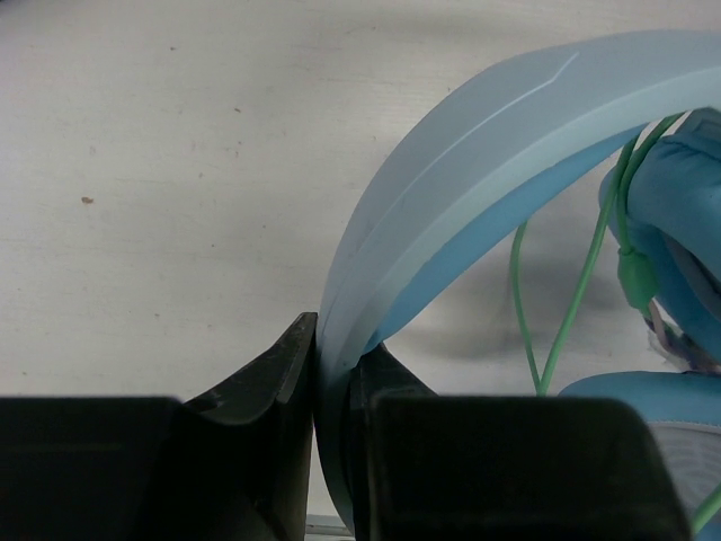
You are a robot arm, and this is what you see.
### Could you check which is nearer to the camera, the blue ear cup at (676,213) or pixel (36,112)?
That would be the blue ear cup at (676,213).

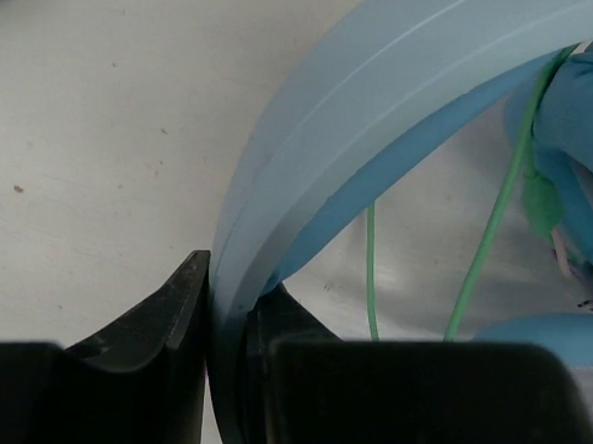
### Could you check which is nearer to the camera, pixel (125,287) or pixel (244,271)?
That would be pixel (244,271).

